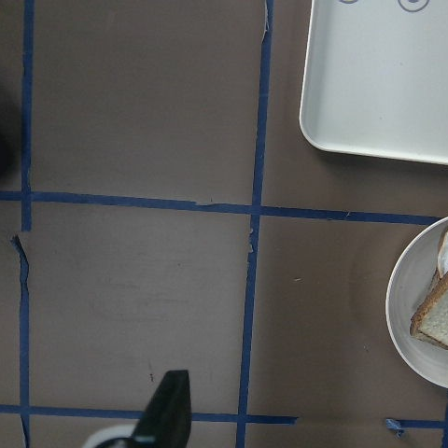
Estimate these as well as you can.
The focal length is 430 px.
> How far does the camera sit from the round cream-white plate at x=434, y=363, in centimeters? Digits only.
48.5
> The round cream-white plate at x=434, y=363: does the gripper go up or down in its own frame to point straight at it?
down
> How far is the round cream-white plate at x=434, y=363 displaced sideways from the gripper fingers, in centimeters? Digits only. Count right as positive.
+15.3
